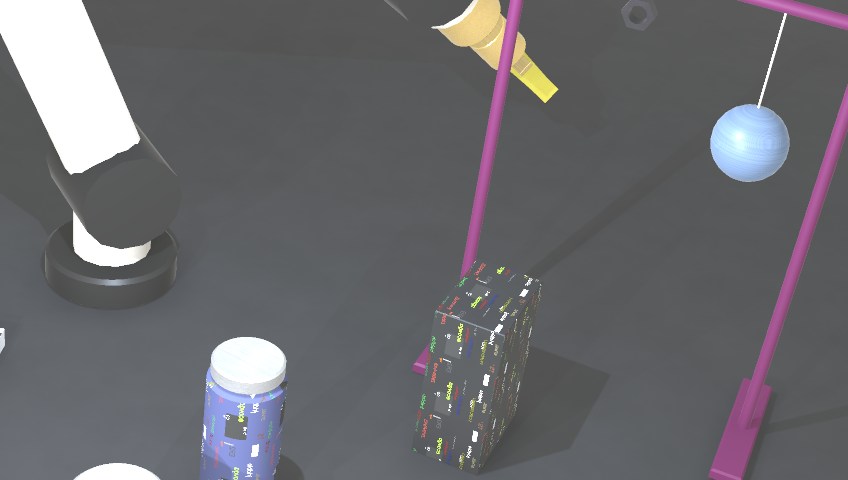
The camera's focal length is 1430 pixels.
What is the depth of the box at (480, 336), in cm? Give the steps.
Actual size ≈ 18.3 cm
Edges: (452, 465), (496, 265)
Apparent size = sqrt((496 - 452)^2 + (465 - 265)^2) = 205 px
Distance from the camera = focal length * actual size / apparent size = 1430 * 18.3 / 205 = 127.7 cm
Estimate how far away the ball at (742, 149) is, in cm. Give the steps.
Actual size ≈ 6.5 cm
Edges: (722, 170), (777, 115)
Apparent size = sqrt((777 - 722)^2 + (170 - 115)^2) = 78 px
Distance from the camera = focal length * actual size / apparent size = 1430 * 6.5 / 78 = 119.2 cm
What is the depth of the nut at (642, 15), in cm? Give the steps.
Actual size ≈ 2.9 cm
Edges: (622, 15), (656, 15)
Apparent size = 656 - 622 = 34 px
Distance from the camera = focal length * actual size / apparent size = 1430 * 2.9 / 34 = 122.0 cm
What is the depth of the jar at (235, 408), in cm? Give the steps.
Actual size ≈ 6.2 cm
Edges: (204, 406), (283, 412)
Apparent size = sqrt((283 - 204)^2 + (412 - 406)^2) = 79 px
Distance from the camera = focal length * actual size / apparent size = 1430 * 6.2 / 79 = 112.2 cm
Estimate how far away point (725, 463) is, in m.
1.32
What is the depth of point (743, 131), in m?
1.21
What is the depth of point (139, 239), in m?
1.39
